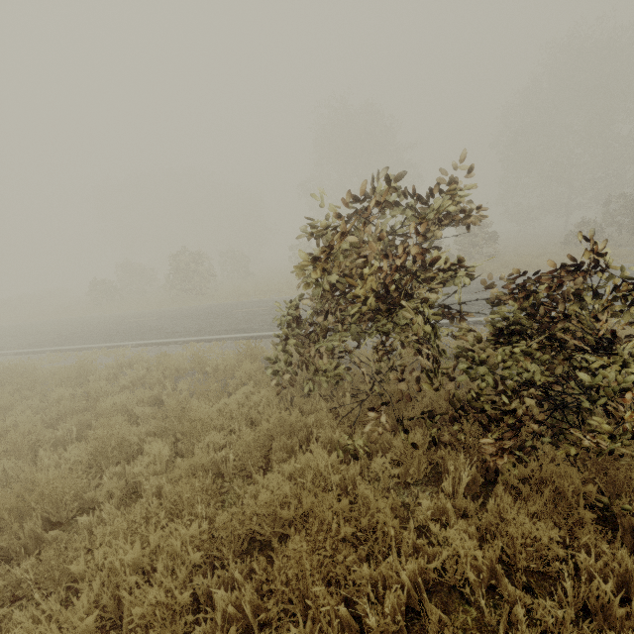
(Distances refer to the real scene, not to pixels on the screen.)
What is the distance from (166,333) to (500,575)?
1202 centimetres

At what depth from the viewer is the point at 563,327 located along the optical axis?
3.28 m

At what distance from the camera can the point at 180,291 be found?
2281cm

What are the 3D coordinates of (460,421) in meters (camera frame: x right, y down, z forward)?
(1.74, 1.27, 3.86)

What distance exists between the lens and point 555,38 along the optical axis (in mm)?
28203

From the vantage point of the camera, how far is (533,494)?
3115mm

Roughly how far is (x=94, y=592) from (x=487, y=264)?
19759 millimetres

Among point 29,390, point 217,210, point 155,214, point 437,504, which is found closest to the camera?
point 437,504

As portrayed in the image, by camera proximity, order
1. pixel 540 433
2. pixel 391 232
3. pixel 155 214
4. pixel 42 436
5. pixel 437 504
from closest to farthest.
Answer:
pixel 540 433, pixel 437 504, pixel 391 232, pixel 42 436, pixel 155 214

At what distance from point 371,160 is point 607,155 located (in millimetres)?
23543

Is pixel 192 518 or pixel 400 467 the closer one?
pixel 192 518

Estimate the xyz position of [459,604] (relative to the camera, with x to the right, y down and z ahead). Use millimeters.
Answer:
(1145, 2317, 2553)

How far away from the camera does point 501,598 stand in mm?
2553

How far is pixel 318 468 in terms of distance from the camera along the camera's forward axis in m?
3.51

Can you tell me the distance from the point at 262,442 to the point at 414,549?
227cm

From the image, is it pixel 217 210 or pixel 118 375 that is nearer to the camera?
pixel 118 375

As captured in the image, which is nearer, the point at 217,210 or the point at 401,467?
the point at 401,467

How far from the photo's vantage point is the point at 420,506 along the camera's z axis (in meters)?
3.27
